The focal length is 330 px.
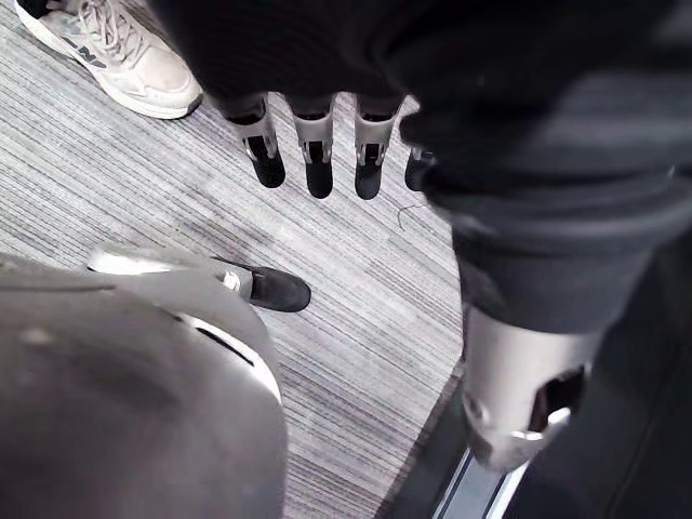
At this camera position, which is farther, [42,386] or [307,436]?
[307,436]

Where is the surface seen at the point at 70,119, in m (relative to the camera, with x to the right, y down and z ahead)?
(-0.426, -0.224, 0.487)

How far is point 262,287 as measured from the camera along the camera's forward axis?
0.521 m

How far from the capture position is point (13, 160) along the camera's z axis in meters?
0.468

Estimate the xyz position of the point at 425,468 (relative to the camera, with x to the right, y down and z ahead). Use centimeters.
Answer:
(12.5, 35.6, 58.4)

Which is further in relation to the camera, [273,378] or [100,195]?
[100,195]

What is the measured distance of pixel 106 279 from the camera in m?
0.143

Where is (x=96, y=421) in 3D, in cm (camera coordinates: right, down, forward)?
(-6.1, 3.6, 7.6)

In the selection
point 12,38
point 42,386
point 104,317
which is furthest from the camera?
point 12,38

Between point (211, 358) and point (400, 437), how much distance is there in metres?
0.566

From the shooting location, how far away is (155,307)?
134 mm

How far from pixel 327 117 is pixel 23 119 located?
599 millimetres

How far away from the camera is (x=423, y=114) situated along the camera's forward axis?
0.063 meters

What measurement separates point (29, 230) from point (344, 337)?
50.1cm

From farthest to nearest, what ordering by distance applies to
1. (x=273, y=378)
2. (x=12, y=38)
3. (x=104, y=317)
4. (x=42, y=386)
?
(x=12, y=38), (x=273, y=378), (x=104, y=317), (x=42, y=386)

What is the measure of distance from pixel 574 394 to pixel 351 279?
20.52 inches

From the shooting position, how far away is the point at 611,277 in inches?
2.43

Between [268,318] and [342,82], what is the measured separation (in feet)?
1.678

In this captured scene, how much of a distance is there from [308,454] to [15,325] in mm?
566

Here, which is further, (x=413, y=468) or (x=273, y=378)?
(x=413, y=468)

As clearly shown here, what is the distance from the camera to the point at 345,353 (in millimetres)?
587

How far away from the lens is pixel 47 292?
3.88 inches

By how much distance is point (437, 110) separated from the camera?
0.059 meters
